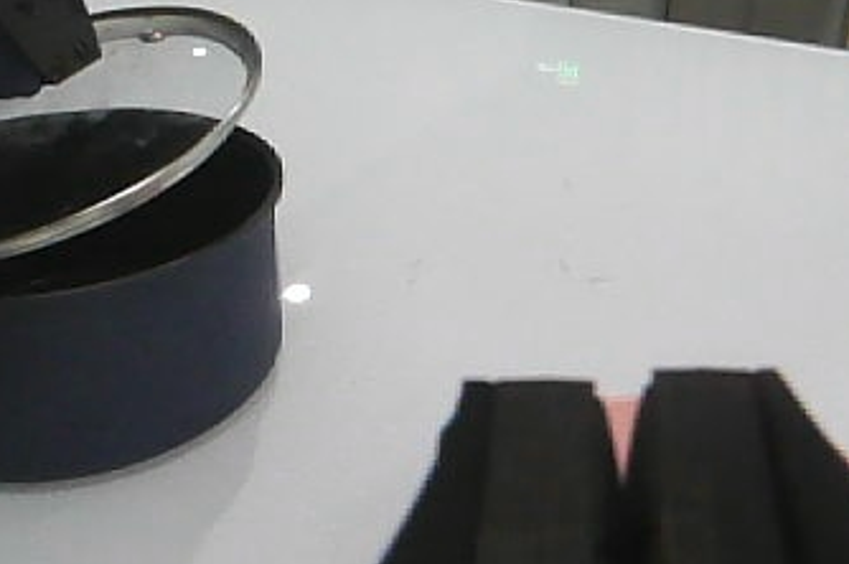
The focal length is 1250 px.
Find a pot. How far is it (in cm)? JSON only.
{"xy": [26, 346], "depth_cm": 43.6}
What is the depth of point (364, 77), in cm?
86.2
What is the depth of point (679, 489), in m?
0.129
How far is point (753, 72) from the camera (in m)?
0.891
